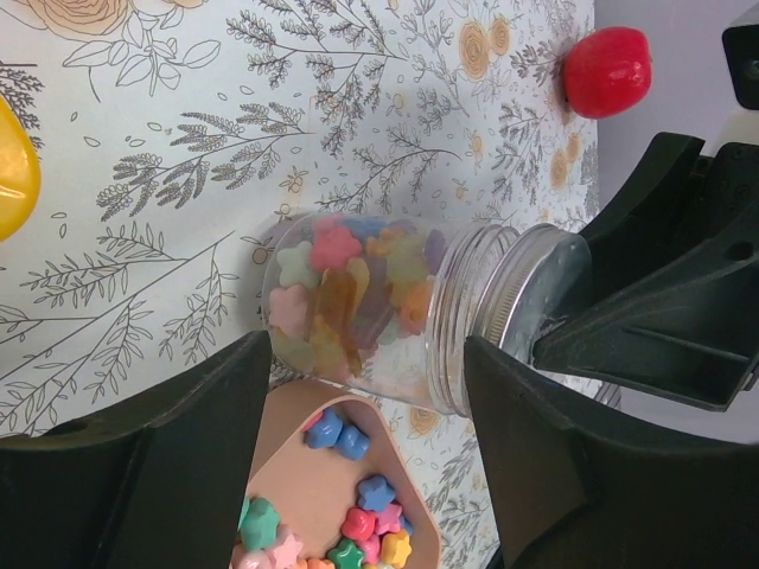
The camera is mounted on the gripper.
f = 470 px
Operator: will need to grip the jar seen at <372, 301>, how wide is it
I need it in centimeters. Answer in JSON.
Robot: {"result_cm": 7.6}
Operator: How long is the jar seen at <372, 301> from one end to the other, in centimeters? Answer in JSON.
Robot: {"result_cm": 12.0}
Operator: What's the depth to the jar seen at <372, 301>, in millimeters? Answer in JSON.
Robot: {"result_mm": 181}
